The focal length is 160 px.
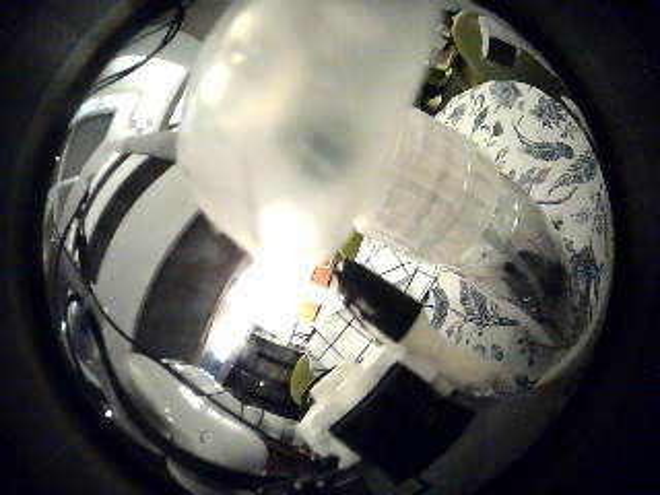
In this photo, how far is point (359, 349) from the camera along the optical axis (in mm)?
251

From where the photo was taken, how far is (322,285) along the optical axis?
423.1 centimetres

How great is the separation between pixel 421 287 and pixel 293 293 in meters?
4.187

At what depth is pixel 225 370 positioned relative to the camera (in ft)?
6.877

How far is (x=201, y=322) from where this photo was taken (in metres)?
1.961

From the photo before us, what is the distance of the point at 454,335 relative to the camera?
15.2 centimetres

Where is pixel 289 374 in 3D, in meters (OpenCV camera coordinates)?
(-0.826, 2.804, 2.692)

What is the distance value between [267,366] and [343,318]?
367.7 centimetres

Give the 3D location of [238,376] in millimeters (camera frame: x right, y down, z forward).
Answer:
(-1833, 2703, 2268)

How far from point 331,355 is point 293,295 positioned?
4.112 m

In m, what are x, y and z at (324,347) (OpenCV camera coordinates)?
(-0.007, 0.202, 0.271)

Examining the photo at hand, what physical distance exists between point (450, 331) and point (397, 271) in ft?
0.507

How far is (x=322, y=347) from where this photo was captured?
10.69 inches

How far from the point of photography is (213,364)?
2259 mm

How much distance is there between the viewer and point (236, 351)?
2521 mm

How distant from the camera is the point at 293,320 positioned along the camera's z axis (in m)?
3.985
